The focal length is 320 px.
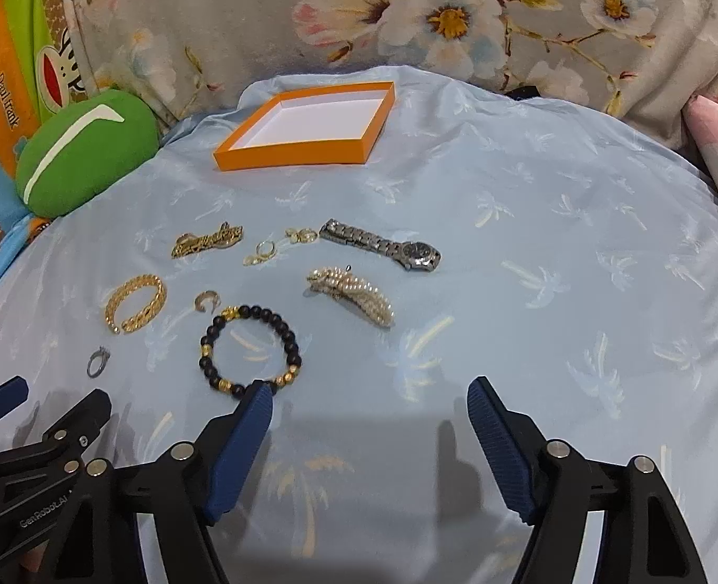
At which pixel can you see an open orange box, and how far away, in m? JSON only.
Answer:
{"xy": [290, 154], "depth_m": 0.351}

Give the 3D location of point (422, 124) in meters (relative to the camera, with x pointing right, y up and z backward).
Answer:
(0.085, 0.232, -0.403)

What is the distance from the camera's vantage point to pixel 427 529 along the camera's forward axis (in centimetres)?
10.1

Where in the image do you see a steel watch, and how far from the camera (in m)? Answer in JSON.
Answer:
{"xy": [385, 246], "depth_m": 0.225}

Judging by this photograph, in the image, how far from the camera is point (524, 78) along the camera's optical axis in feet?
1.449

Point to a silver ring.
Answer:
(97, 359)

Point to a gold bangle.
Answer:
(146, 281)

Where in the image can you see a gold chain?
(206, 241)

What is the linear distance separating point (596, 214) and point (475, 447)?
0.260 metres

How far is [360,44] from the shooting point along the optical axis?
44.5 centimetres

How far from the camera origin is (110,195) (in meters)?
0.419

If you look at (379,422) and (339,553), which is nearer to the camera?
(339,553)

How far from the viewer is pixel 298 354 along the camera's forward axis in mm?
165

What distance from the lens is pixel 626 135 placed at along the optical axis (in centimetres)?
37.9

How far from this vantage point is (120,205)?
1.235 ft

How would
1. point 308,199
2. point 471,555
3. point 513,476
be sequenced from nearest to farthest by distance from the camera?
point 513,476 < point 471,555 < point 308,199

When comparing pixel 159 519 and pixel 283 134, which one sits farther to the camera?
pixel 283 134

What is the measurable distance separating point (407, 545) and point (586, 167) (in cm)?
44.1

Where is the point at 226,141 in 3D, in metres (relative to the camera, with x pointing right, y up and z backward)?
(-0.185, 0.210, -0.392)

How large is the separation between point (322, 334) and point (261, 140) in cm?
37.8

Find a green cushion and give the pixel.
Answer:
[85, 154]

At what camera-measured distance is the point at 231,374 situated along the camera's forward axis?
0.164m
